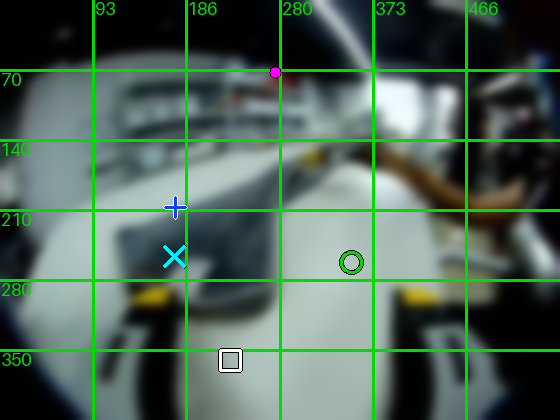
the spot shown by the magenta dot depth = 3768 mm.
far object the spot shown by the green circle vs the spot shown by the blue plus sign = The spot shown by the blue plus sign.
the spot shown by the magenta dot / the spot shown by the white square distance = 5137 mm.
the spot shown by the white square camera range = 89 mm.
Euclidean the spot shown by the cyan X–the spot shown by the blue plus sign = 204 mm.
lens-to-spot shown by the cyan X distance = 185 mm.
